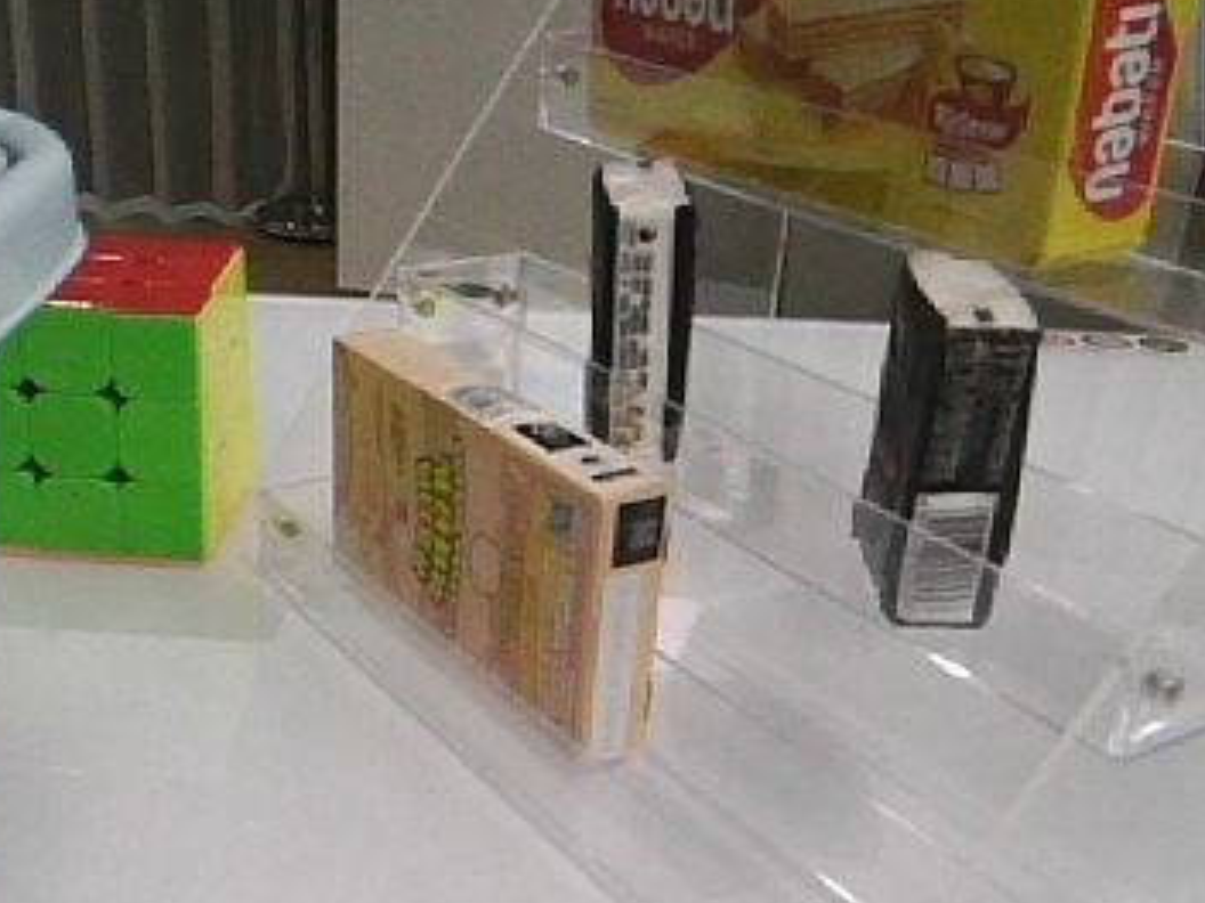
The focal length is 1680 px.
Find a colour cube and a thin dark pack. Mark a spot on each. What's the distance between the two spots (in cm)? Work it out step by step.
Colour cube: at (121, 398), depth ~ 56.5 cm
Thin dark pack: at (641, 302), depth ~ 46.2 cm
Difference across the image ~ 16.2 cm
Depth difference = 56.5 - 46.2 = 10.3 cm
Straight-line distance = sqrt(difference across the image**2 + depth difference**2) = sqrt(16.2**2 + 10.3**2) = 19.2 cm
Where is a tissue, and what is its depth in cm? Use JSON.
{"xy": [949, 432], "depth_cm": 37.3}
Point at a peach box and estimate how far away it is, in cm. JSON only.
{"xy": [498, 535], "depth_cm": 48.3}
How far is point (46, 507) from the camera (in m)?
0.586
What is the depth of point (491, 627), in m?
0.500
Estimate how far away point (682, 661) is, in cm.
54.4
